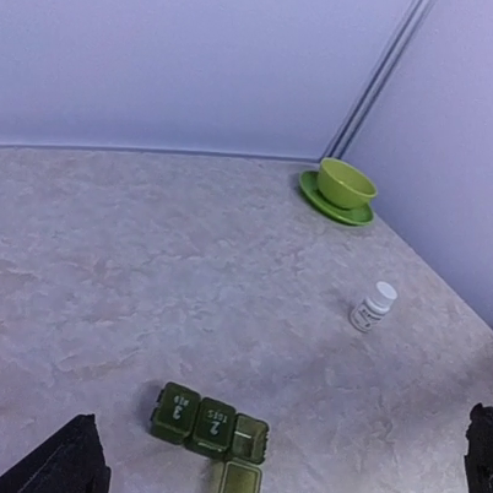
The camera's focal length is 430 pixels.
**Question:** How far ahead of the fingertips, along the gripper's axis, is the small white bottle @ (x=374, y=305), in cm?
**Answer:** 34 cm

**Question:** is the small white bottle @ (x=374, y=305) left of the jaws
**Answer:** No

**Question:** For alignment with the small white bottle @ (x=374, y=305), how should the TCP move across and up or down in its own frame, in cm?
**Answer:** Right 11 cm, then down 21 cm

